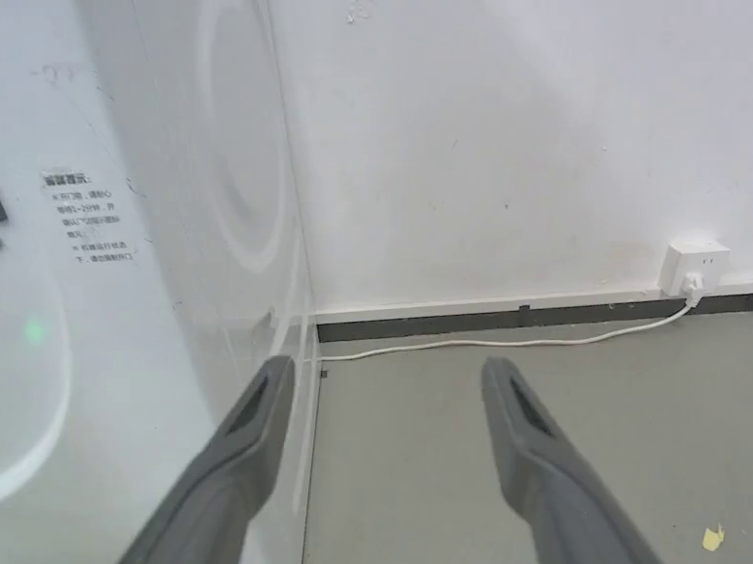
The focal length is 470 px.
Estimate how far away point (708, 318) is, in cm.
91.2
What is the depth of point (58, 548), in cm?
40.2
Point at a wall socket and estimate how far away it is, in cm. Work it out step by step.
Position in the image: (697, 257)
Edge pixels: (662, 267), (726, 267)
Apparent span = 726 - 662 = 64 px
Actual span ≈ 11.4 cm
Depth = focal length · actual span / apparent span = 470 · 11.4 / 64 = 83.7 cm
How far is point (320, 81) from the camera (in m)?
0.683
